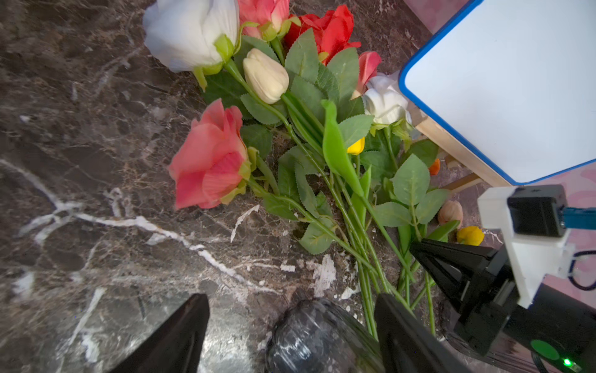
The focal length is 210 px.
How far do I shift left or right to line up with the yellow tulip at pixel (470, 236), in meters? Reply in plain English.
I'd say 0.320 metres to the right.
How far do I shift left or right to line up with the pink bloom at pixel (203, 185), in meters? Reply in plain English.
I'd say 0.057 metres to the left.
How far do I shift left or right to line up with the blue-framed whiteboard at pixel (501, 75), in meters? Reply in plain English.
I'd say 0.181 metres to the right.
How far do I shift left or right to line up with the pink tulip at pixel (369, 60), in meters? Reply in plain English.
I'd say 0.080 metres to the right.
